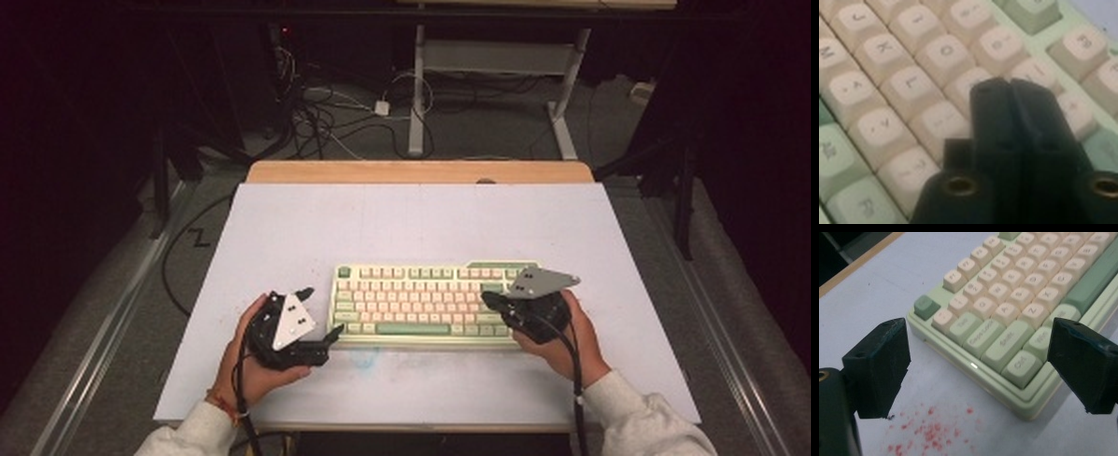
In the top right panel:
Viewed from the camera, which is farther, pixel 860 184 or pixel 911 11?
pixel 911 11

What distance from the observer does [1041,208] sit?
7.8 centimetres

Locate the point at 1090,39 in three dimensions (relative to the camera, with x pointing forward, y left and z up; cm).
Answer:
(17.3, -4.8, 2.8)

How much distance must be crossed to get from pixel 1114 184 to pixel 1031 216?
16mm

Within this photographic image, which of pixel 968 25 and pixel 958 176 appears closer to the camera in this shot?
pixel 958 176

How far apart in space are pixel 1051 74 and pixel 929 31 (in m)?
0.050

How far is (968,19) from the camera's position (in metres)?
0.175

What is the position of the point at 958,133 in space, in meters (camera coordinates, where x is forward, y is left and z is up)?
(0.151, 0.003, -0.007)

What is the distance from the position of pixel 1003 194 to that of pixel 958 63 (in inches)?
3.63

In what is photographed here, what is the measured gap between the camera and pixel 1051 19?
0.185m

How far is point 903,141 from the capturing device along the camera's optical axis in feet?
0.483

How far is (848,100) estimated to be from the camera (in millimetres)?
151

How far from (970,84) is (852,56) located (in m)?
0.048

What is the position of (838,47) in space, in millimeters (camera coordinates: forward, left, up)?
(164, 48, 24)

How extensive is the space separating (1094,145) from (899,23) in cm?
8.7

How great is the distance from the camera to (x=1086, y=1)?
0.806 ft

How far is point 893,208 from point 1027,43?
0.278ft

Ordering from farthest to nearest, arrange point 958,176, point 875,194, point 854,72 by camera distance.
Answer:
point 854,72 > point 875,194 > point 958,176

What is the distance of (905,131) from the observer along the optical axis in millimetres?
150

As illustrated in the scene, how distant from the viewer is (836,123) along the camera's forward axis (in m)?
0.154

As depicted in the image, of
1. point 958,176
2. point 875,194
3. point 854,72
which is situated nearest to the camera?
point 958,176

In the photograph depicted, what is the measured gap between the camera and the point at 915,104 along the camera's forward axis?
0.509 feet
